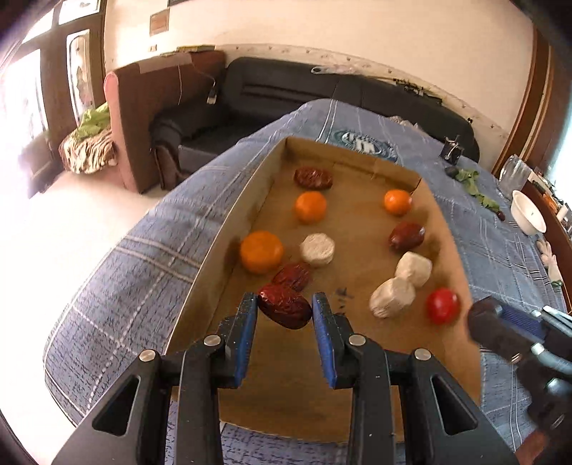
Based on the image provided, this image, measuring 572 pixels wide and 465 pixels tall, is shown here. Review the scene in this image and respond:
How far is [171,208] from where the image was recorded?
197 mm

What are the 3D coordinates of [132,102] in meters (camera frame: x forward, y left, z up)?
(0.840, 0.867, 0.786)

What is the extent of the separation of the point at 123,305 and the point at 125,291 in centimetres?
1.1

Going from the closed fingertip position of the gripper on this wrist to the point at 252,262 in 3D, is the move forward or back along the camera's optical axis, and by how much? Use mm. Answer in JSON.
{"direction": "forward", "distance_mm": 23}

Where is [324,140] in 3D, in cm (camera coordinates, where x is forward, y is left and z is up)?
(36.7, -7.2, 18.2)

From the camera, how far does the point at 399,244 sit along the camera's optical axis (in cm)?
18.9

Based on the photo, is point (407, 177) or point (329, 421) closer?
point (329, 421)

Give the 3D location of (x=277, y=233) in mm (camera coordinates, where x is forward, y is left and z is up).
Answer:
(198, 7, 7)

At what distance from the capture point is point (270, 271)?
0.549 ft

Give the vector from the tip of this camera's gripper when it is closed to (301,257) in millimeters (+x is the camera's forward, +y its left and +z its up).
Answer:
(52, -14, 21)

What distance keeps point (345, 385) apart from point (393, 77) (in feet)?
5.514

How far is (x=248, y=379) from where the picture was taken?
0.116 m

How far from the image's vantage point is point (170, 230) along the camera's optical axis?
0.178m

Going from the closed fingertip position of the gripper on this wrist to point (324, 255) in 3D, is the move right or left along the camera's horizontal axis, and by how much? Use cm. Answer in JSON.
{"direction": "right", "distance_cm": 3.0}

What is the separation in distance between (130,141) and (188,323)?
1.407 m

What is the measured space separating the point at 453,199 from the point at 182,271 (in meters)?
0.427

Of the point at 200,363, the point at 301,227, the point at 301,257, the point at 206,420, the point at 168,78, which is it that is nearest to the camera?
the point at 206,420

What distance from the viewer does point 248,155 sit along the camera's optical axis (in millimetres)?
282

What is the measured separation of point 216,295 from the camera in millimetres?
143

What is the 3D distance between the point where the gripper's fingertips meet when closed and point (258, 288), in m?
0.034

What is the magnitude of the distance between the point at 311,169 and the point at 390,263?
0.443 ft

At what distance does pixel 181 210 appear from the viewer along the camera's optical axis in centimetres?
19.6

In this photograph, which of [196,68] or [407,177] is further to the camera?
[196,68]

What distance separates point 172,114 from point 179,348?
1.409m

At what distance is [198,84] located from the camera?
116.1cm

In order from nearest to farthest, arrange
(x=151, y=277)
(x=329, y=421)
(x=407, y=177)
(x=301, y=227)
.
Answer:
(x=329, y=421) < (x=151, y=277) < (x=301, y=227) < (x=407, y=177)
